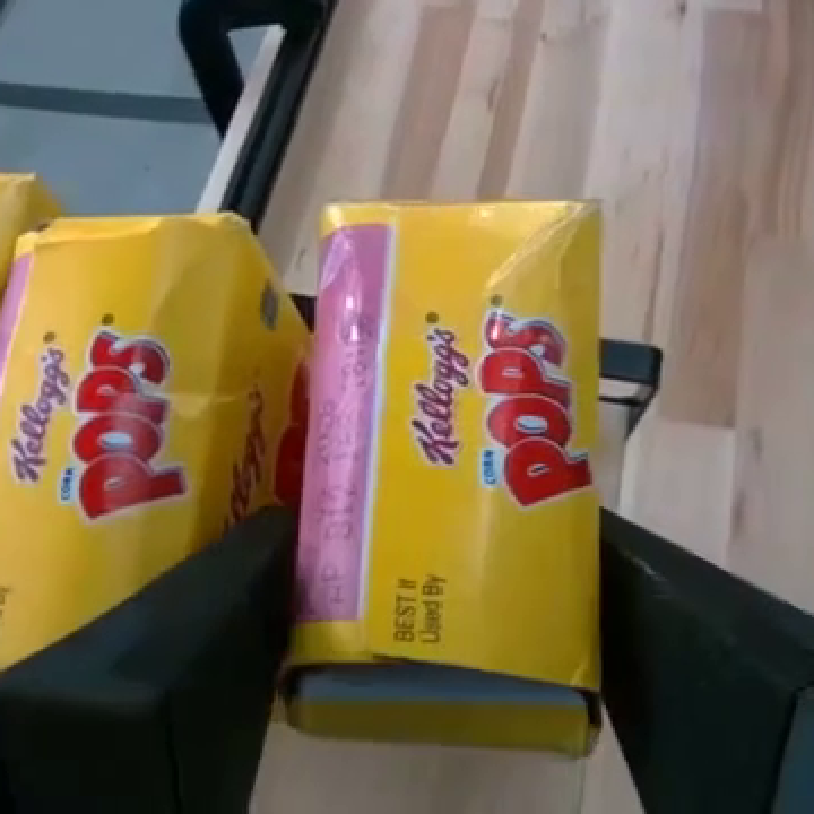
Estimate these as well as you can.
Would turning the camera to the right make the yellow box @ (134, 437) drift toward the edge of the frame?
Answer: yes
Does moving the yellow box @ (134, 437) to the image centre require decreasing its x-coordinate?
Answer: no
